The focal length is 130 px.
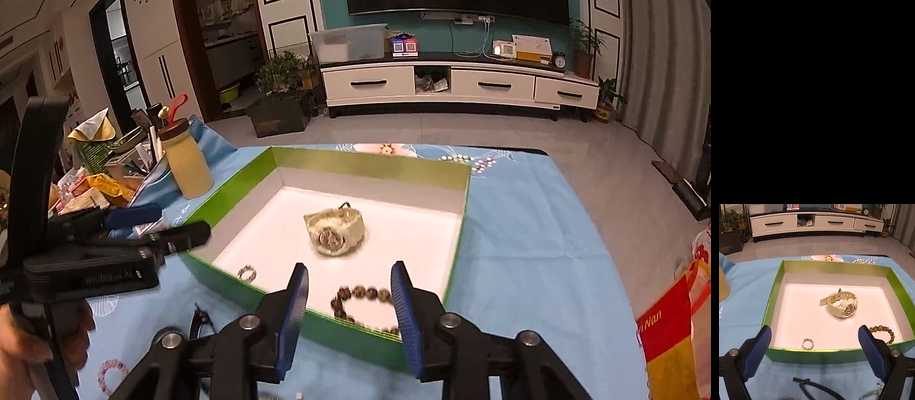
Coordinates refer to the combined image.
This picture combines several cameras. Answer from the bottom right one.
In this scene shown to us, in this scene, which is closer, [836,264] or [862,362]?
[862,362]

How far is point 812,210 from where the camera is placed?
4.524 feet

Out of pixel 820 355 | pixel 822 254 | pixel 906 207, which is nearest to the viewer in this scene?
pixel 820 355

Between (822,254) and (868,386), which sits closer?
(868,386)

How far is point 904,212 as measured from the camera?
63.29 inches

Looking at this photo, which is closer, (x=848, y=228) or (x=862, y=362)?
(x=862, y=362)

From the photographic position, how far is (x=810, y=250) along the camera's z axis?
140.6cm

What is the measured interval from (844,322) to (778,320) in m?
0.135

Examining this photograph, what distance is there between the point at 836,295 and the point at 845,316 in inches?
2.13

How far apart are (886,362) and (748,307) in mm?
290

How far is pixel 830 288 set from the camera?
1.081 feet

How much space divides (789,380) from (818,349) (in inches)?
3.03

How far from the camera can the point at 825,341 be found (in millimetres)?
236

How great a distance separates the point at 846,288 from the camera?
333 mm

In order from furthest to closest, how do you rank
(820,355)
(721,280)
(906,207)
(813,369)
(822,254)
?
(906,207) > (822,254) > (721,280) > (813,369) > (820,355)

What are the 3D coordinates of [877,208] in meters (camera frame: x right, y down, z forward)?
(1.060, -1.579, 1.639)

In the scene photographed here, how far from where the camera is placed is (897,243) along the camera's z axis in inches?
77.40

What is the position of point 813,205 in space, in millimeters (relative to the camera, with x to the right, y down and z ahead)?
(-42, -1429, 1562)

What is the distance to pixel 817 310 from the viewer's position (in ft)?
0.928

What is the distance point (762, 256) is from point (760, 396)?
4.523ft

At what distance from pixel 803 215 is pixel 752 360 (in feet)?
6.155

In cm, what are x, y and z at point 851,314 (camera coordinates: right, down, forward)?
(7.2, 2.7, 26.9)

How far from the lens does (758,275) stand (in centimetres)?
35.2
